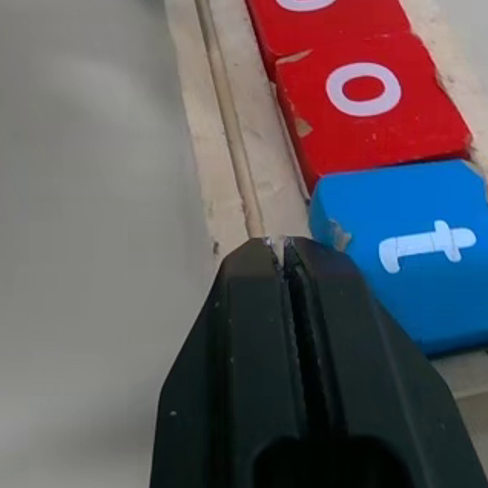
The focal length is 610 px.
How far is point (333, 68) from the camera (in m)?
0.12
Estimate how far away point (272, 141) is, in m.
0.12
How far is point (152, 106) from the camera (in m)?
0.13
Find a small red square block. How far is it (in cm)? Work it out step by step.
Pixel: (367, 105)
Edges: (286, 124), (442, 90)
Span in pixels = √((442 − 286)² + (124 − 90)²) = 160 px
True span ≈ 3.0 cm
Depth = focal length × true span / span in pixels = 610 × 3.0 / 160 = 11.4 cm
